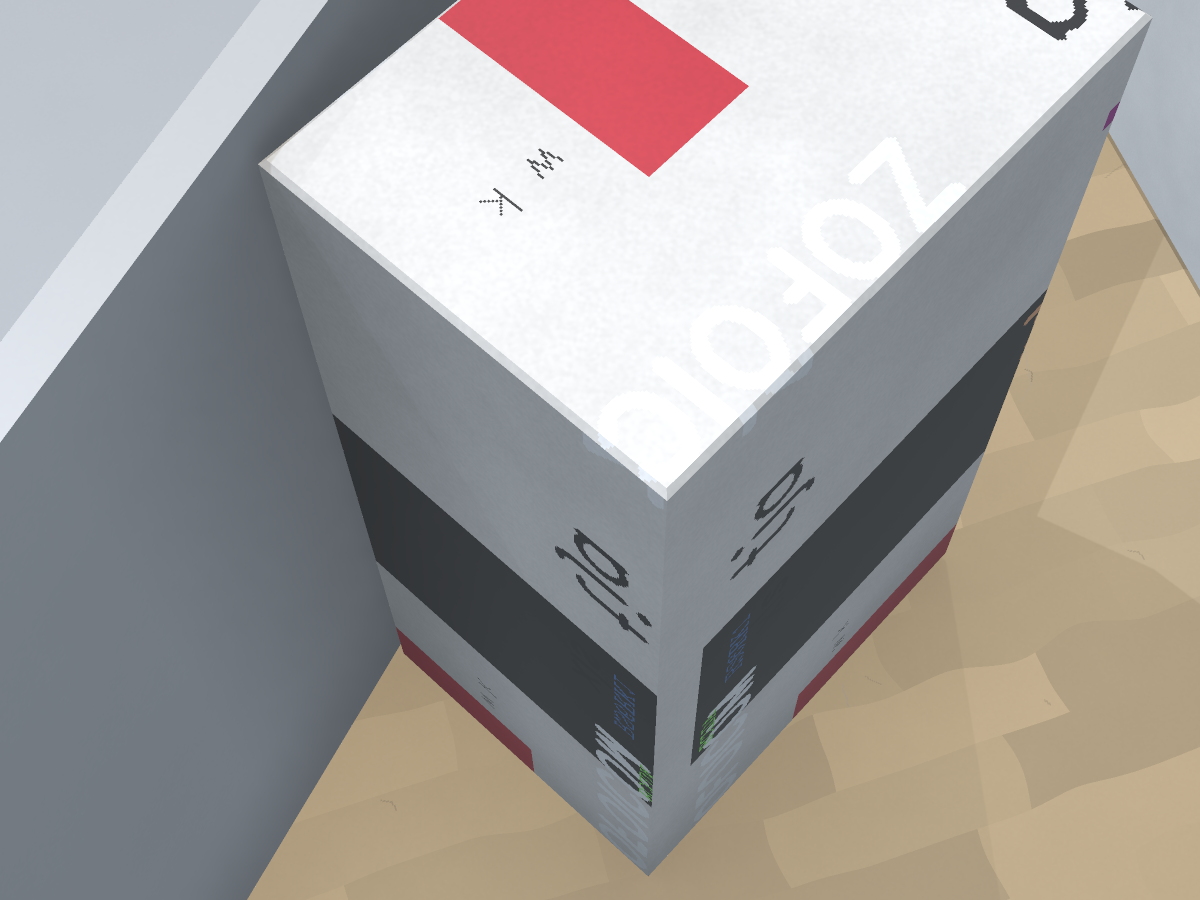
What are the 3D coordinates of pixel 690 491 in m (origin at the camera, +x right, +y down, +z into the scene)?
(0.010, 0.005, 0.202)

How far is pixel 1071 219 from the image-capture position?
0.26m

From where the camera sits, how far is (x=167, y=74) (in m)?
0.42

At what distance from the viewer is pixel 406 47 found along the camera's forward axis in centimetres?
22.5

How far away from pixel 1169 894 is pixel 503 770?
0.411 feet

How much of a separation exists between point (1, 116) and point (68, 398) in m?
0.24

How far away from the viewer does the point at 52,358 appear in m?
0.20

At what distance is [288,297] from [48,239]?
0.588 feet

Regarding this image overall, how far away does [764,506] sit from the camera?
0.23 meters

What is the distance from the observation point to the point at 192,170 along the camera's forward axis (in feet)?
0.69

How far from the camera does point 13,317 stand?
0.40m

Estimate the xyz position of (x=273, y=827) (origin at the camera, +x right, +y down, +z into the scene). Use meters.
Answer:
(-0.060, 0.069, 0.339)

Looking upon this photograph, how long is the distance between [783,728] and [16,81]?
22.8 cm

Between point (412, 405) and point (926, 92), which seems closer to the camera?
point (926, 92)

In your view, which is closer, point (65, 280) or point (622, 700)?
point (65, 280)

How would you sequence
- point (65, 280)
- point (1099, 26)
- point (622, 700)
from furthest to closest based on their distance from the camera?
point (622, 700), point (1099, 26), point (65, 280)

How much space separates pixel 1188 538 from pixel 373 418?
0.19 meters

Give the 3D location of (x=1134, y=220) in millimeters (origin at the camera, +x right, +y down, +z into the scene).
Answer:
(117, -50, 408)

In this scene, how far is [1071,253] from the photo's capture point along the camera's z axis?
0.40m

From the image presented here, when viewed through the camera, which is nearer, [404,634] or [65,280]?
[65,280]

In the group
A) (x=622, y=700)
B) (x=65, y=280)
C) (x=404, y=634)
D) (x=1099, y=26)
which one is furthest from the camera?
(x=404, y=634)

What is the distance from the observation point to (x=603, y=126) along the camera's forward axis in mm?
219

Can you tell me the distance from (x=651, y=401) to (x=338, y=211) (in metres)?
0.04
